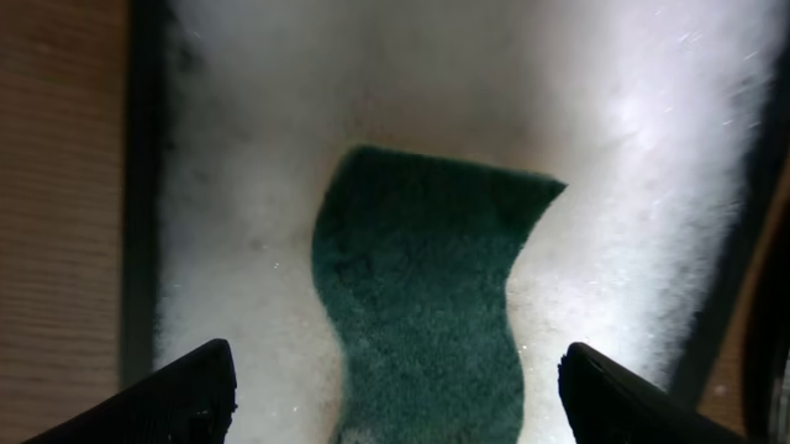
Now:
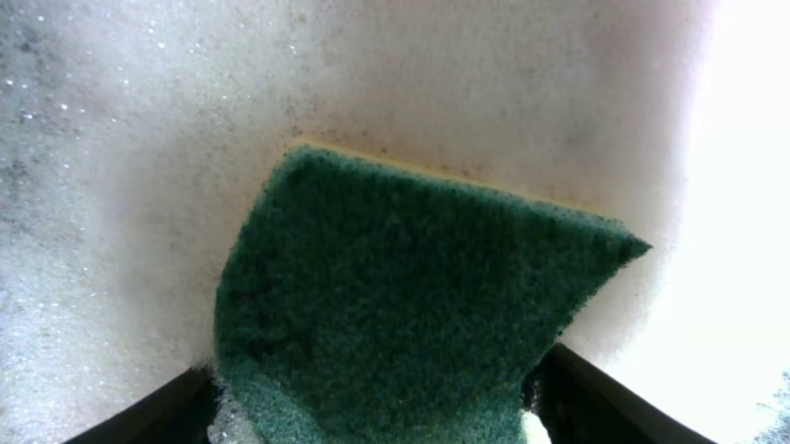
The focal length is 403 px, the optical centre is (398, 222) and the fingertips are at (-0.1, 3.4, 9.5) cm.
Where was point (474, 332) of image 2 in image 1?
[468, 248]
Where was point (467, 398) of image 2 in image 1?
[468, 294]
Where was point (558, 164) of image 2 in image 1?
[507, 144]
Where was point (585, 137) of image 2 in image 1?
[523, 128]
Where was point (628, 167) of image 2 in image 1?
[552, 143]
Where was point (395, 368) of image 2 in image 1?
[422, 272]
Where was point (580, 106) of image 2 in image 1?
[517, 110]
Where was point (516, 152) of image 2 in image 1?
[481, 139]
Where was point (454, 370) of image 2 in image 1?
[458, 273]
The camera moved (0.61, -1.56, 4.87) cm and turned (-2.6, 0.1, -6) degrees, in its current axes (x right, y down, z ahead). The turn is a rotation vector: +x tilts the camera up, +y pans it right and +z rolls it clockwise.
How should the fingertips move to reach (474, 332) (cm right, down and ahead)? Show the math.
Same point in image 1: (468, 248)
Lens distortion: small
Corrected for the turn = (468, 248) rotated by (2.6, -0.1, 6) degrees = (465, 237)
Parallax in y = 237 - 332 = -95 px
Pixels from centre = 237 - 222 = 15 px
Depth = (focal length * move down - pixels from centre * move ahead) / parallax = (403 * (-1.56) - 15 * 4.87) / (-95) = (-628.68 - 73.05) / (-95) = -701.73 / (-95) = 7.4 cm
Right of the camera = (x - centre x) * depth / focal length = (474 - 398) * 7.4 / 403 = 1.4 cm
Down from the camera = (y - centre y) * depth / focal length = (332 - 222) * 7.4 / 403 = 2.0 cm
Offset = (right, down, depth) - fingertips = (1.4, 2.0, 7.4) - (-0.1, 3.4, 9.5) = (1.5, -1.4, -2.1) cm
Would the fingertips close on that exact spot? no
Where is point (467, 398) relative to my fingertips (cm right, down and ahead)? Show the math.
Same point in image 1: (468, 294)
Lens distortion: small
Corrected for the turn = (468, 294) rotated by (2.6, -0.1, 6) degrees = (460, 282)
Parallax in y = 282 - 398 = -116 px
Pixels from centre = 282 - 222 = 60 px
Depth = (focal length * move down - pixels from centre * move ahead) / parallax = (403 * (-1.56) - 60 * 4.87) / (-116) = (-628.68 - 292.2) / (-116) = -920.88 / (-116) = 7.9 cm
Right of the camera = (x - centre x) * depth / focal length = (467 - 398) * 7.9 / 403 = 1.4 cm
Down from the camera = (y - centre y) * depth / focal length = (398 - 222) * 7.9 / 403 = 3.5 cm
Offset = (right, down, depth) - fingertips = (1.4, 3.5, 7.9) - (-0.1, 3.4, 9.5) = (1.5, 0.1, -1.6) cm
Would the fingertips close on that exact spot? yes
